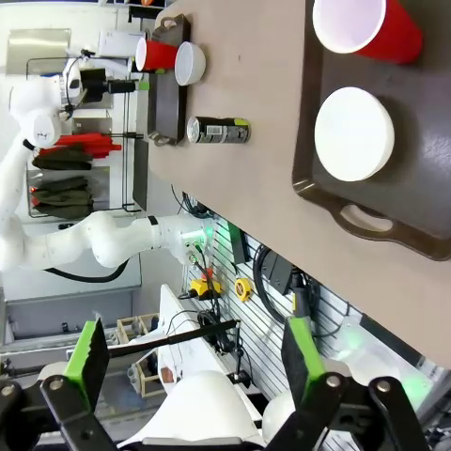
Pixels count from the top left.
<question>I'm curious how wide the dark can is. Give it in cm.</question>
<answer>4.7</answer>
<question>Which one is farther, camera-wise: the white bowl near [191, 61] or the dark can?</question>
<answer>white bowl</answer>
